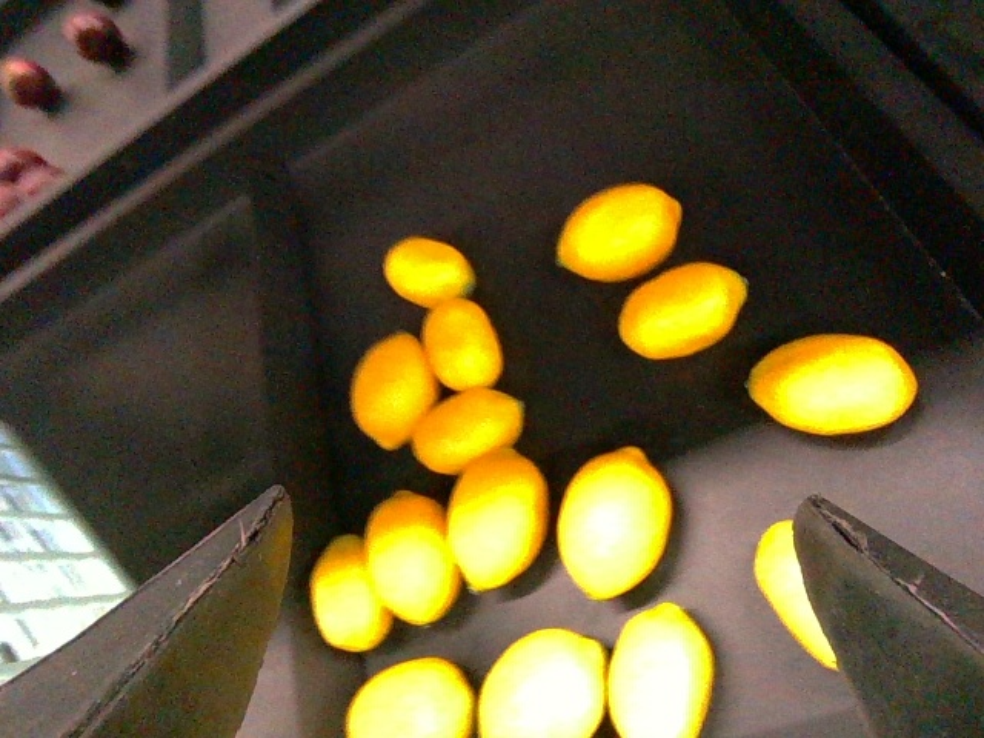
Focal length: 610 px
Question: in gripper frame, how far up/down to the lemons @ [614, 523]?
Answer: down by 183 millimeters

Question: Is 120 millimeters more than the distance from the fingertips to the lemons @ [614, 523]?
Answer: no

